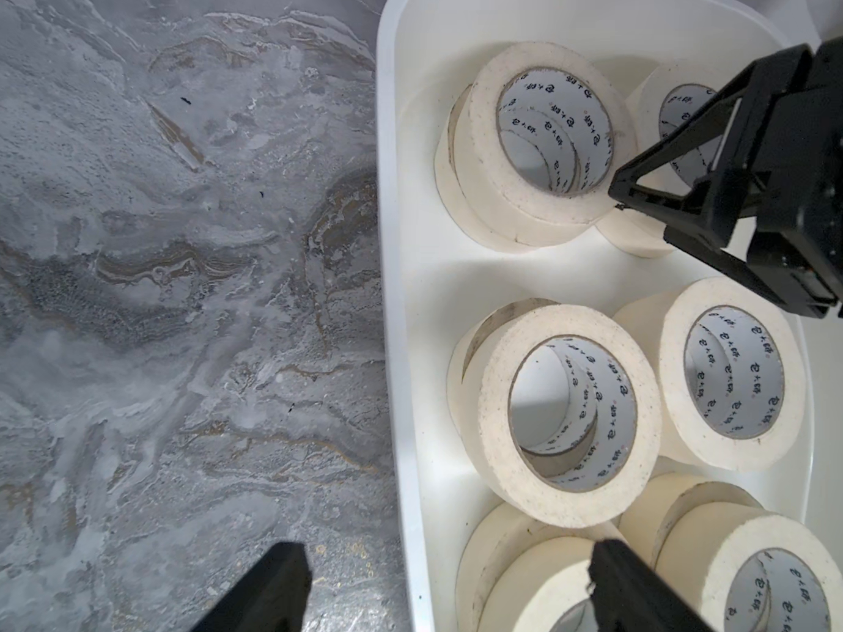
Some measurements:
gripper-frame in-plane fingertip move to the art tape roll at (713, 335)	right 19.3 centimeters, down 4.7 centimeters
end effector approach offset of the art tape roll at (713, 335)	20.5 centimeters
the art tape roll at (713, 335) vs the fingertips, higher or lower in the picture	higher
